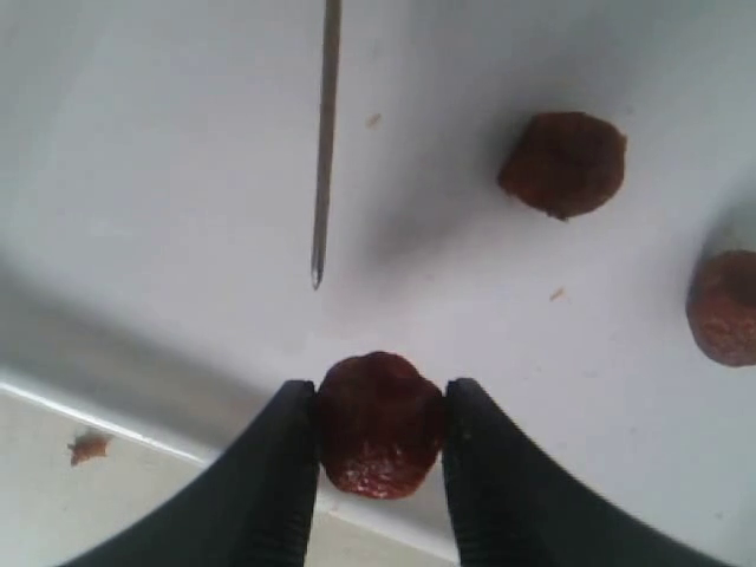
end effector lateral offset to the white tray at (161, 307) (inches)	left 2
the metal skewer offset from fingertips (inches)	left 0, up 3, forward 1
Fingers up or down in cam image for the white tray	up
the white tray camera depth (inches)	5
